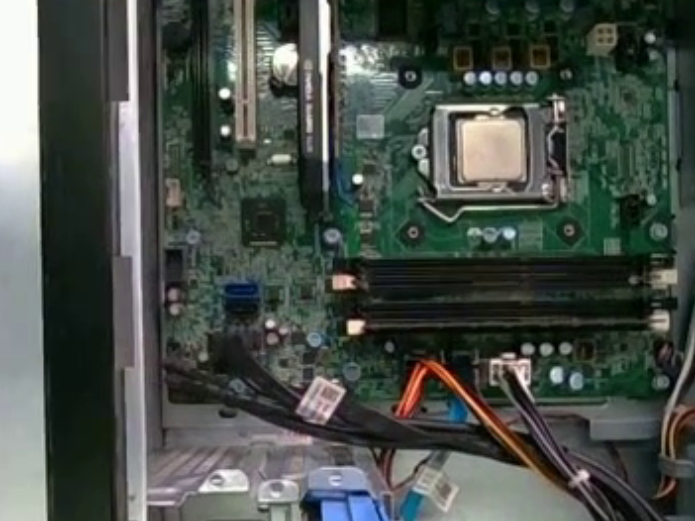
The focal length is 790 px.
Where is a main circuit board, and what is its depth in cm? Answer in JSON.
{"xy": [513, 26], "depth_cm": 37.1}
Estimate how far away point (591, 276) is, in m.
0.369
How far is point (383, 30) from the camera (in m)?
0.373
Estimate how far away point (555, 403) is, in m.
0.384
